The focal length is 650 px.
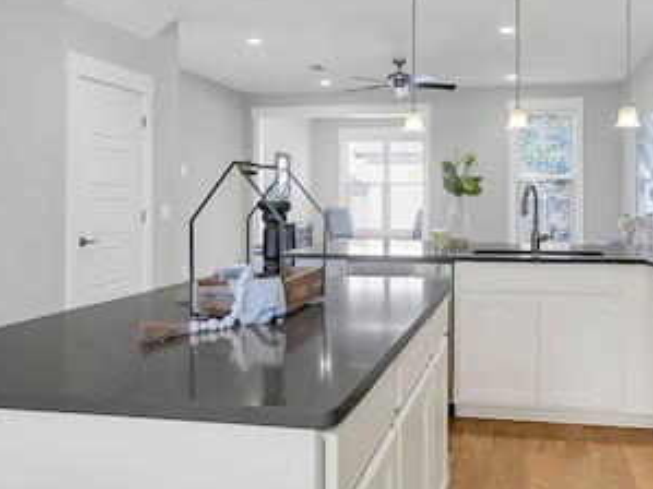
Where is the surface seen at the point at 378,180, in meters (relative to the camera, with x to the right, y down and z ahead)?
(0.89, -1.06, 10.52)

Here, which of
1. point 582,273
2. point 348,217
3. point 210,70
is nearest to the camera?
point 582,273

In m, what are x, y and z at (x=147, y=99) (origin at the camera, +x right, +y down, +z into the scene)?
(-1.31, -1.10, 5.02)

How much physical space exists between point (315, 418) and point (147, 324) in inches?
25.9

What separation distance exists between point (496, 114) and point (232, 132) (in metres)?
3.30

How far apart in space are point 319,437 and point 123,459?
13.8 inches

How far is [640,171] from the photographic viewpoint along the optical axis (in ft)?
19.7

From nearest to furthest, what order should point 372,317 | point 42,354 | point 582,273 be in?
point 42,354 < point 372,317 < point 582,273

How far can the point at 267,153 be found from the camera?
9.49 metres

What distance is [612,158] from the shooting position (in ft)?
23.4

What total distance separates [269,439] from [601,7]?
424cm

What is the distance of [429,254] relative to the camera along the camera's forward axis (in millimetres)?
3696

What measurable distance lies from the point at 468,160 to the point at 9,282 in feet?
8.79

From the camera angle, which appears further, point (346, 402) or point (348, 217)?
point (348, 217)

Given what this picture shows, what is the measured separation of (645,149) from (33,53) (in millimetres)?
5056

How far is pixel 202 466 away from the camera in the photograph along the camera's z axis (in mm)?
1156

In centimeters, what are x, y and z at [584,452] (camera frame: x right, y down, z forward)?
(126, 101, 313)

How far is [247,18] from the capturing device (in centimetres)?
498

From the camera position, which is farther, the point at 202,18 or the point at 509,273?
the point at 202,18

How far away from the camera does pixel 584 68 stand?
6.30m

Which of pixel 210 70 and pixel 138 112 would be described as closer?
pixel 138 112

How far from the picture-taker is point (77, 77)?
14.1ft

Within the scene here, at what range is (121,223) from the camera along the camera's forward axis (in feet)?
15.8
